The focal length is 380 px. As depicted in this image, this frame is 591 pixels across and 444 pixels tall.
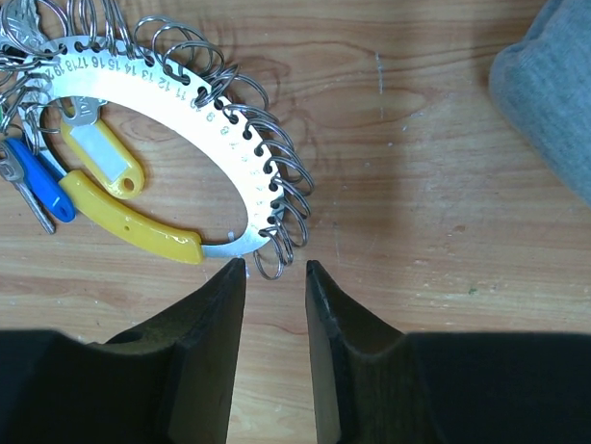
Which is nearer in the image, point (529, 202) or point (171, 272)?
point (529, 202)

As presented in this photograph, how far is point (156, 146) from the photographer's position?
168 millimetres

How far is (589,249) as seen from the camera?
14.5 centimetres

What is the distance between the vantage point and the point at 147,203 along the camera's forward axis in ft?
0.600

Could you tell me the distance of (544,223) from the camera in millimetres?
145

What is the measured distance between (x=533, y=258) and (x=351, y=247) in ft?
0.241

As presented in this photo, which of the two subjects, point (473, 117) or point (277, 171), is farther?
point (277, 171)

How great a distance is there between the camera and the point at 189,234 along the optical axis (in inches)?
7.06

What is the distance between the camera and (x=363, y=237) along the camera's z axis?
0.540ft

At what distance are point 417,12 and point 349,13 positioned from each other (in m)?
0.022

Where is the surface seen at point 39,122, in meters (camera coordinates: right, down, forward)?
(-0.120, -0.047, 0.172)

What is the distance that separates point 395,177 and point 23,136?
177 millimetres

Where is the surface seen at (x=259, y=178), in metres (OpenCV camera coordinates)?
(-0.015, -0.018, 0.158)

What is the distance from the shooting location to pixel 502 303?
16.3 centimetres

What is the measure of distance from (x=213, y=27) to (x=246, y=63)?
1.8 centimetres

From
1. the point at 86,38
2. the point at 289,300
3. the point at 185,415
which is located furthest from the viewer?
the point at 289,300

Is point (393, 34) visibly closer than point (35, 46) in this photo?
Yes

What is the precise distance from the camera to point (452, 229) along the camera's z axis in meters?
0.154

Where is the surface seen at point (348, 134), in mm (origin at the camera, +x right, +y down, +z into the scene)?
(21, -34, 147)

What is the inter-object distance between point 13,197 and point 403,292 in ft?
0.694

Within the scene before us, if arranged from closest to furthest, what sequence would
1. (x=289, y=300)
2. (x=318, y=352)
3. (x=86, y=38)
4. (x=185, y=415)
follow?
(x=185, y=415) → (x=318, y=352) → (x=86, y=38) → (x=289, y=300)

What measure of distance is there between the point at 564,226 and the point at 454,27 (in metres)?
0.086

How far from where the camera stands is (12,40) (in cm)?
15.6
